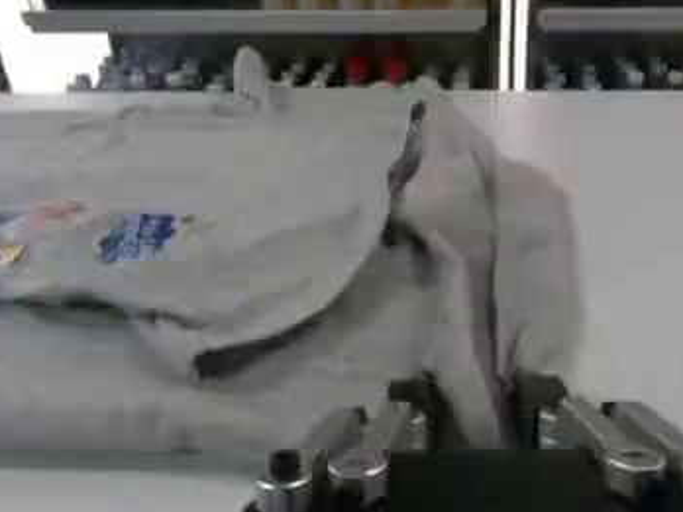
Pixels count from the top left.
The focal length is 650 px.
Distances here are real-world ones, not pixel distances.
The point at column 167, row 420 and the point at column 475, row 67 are 1283 mm apart.
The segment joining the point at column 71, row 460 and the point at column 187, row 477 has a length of 41 mm.
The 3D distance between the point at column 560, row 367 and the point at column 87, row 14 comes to 1331 mm.
